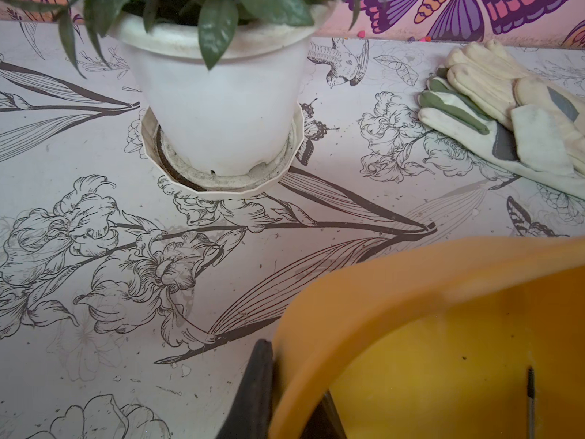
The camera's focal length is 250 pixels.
Work out which of the spot at pixel (414, 217) and the spot at pixel (521, 75) is closer to the camera. Going with the spot at pixel (414, 217).
Estimate, in the real 3D scene, the distance from the spot at pixel (436, 171) to the spot at pixel (404, 219). Around 76 mm, point to point.
Give me the depth of the spot at pixel (57, 282). 194 mm, roughly.
Figure out the depth difference between the spot at pixel (436, 171) and the closer spot at pixel (287, 78) The spot at pixel (436, 171) is farther by 113 mm.
